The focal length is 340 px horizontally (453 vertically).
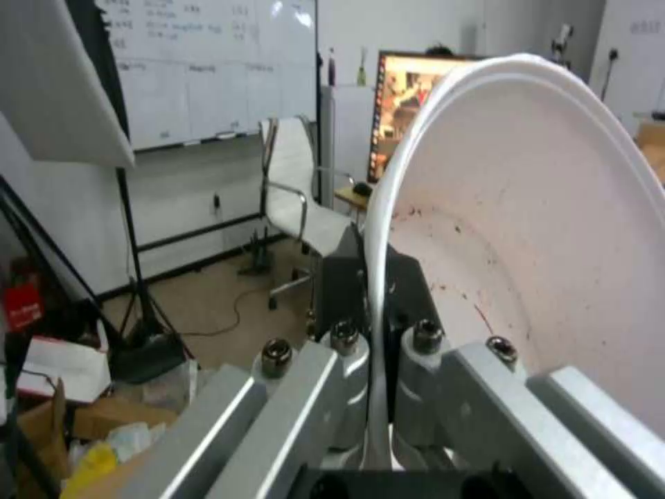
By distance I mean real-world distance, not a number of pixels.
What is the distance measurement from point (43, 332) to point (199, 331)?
0.813m

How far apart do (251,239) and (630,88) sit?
467.3 cm

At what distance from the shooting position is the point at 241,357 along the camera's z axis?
203.8 centimetres

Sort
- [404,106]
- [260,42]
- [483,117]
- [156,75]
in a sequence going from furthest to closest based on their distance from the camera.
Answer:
[260,42] → [156,75] → [404,106] → [483,117]

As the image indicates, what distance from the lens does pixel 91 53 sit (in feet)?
3.805

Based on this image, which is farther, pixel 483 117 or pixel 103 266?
pixel 103 266

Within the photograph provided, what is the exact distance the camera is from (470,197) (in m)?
0.226

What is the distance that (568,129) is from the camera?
20.2cm

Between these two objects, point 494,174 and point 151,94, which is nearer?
point 494,174

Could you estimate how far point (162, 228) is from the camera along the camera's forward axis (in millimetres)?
2571

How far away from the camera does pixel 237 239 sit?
298.4 centimetres

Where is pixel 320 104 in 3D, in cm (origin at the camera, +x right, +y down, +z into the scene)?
(-9.9, -101.6, 311.9)

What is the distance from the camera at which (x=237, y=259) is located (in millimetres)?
3021

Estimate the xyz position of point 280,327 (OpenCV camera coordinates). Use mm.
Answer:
(-342, 389, 2265)

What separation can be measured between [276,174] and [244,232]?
35.27 inches

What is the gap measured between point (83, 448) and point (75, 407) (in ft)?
0.428

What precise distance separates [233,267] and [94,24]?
1854 millimetres

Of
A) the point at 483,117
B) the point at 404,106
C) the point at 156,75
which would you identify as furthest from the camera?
the point at 156,75

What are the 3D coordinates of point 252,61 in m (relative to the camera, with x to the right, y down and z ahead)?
(-0.594, -1.073, 2.539)

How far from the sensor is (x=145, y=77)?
2.112 metres

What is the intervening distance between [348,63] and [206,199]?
162.4 centimetres

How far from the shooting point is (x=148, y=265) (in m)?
2.554

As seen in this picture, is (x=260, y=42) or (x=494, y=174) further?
(x=260, y=42)
